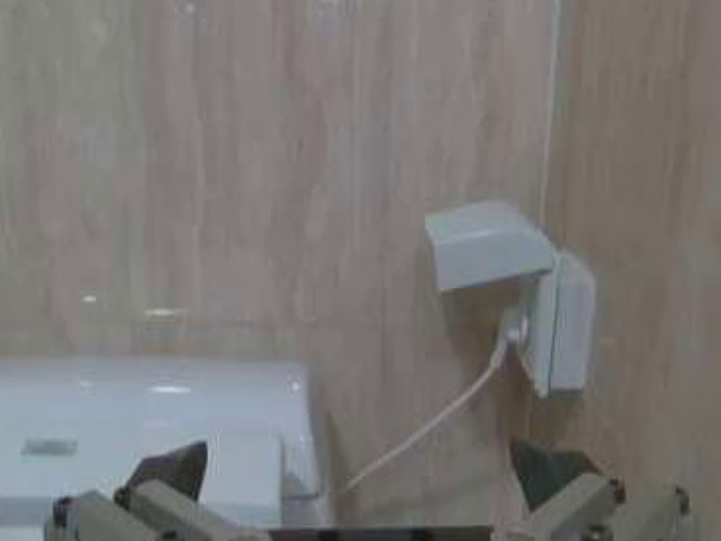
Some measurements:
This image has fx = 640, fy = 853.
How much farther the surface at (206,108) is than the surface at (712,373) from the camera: 10.4 inches.
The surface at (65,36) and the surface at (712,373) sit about 26.1 inches from each other.
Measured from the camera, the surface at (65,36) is 27.1 inches away.
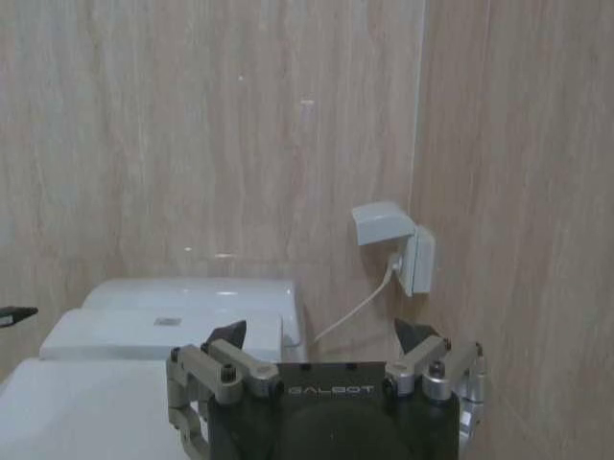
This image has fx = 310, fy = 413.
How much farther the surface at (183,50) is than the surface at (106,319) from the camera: 5.9 inches.
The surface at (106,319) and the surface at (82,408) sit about 5.4 inches from each other.
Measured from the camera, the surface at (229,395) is 5.1 inches away.
